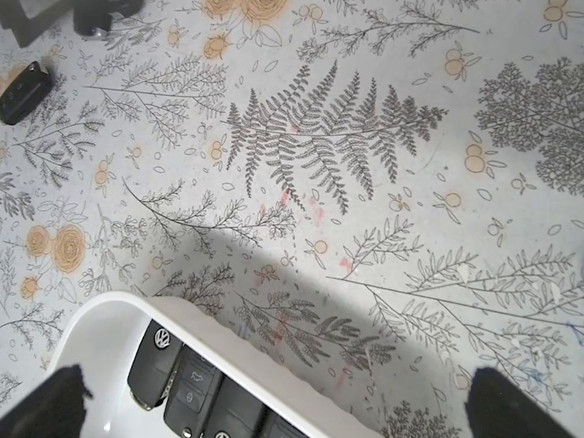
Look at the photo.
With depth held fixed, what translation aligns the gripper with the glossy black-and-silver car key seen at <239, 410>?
Left by 0.024m and down by 0.158m
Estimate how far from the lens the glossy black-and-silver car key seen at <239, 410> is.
0.255m
